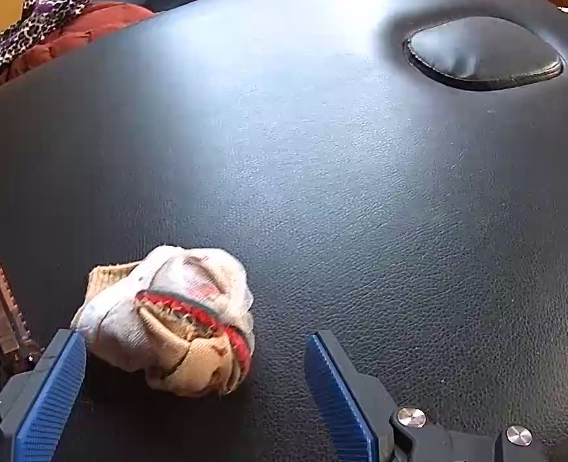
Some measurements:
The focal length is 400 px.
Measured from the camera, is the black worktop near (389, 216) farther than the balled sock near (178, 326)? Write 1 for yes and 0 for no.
1
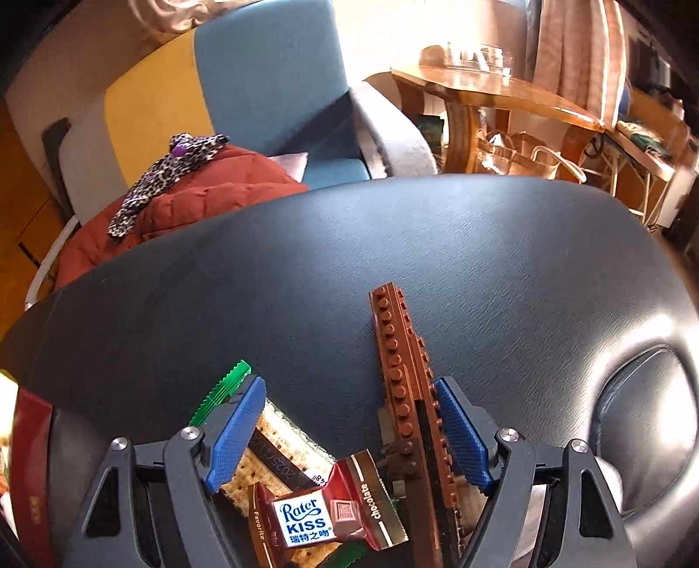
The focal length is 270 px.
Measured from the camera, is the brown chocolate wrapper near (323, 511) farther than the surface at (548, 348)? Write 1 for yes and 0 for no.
0
